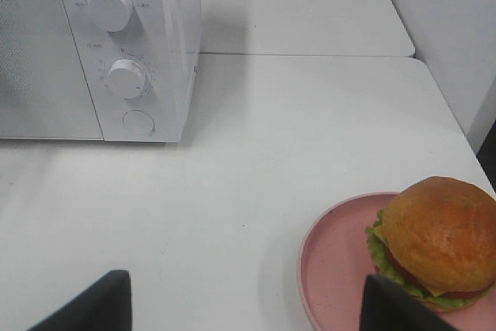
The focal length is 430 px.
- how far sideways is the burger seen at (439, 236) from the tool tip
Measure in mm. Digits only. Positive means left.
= -144
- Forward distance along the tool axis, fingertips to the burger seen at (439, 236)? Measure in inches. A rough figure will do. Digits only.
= 7
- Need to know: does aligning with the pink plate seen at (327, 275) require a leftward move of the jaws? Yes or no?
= No.
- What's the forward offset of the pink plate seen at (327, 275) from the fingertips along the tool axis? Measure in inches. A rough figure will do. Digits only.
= 9
